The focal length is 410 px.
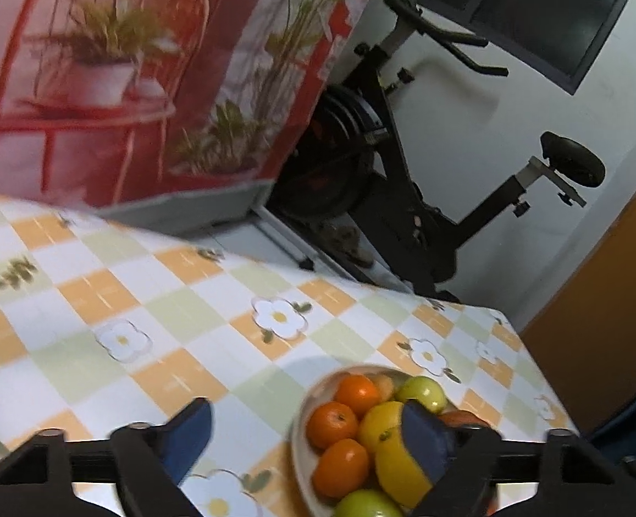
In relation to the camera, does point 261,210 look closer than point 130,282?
No

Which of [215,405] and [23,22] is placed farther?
[23,22]

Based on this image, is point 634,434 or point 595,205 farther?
point 595,205

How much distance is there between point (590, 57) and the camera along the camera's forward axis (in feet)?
3.569

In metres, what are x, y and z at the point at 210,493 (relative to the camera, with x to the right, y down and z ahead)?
(-0.069, 0.150, 0.227)

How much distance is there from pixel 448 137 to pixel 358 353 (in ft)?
3.937

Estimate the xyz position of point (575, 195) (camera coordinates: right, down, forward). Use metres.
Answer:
(0.711, -0.195, 0.974)

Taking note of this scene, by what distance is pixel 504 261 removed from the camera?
1388 millimetres

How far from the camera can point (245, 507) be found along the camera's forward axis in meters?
0.229

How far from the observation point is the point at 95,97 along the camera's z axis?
2.149 feet

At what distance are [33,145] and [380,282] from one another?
1235 mm

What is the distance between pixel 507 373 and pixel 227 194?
95.4 cm

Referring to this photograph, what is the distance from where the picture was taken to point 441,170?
1.430 m

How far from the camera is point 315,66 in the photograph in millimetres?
1103

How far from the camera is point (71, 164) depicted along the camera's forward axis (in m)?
0.703

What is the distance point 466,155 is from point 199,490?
1390mm

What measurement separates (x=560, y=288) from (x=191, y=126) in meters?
0.919

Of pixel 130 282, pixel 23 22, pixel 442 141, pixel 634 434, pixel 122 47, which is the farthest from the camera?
pixel 442 141

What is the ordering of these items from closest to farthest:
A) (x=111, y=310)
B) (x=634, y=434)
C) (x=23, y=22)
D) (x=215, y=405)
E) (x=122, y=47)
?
(x=215, y=405) < (x=111, y=310) < (x=23, y=22) < (x=122, y=47) < (x=634, y=434)

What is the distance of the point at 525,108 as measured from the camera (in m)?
1.215

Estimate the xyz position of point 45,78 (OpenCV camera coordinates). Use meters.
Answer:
(-0.456, -0.326, 0.545)

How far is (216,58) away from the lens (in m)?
0.836

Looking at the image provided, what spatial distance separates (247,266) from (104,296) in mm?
166
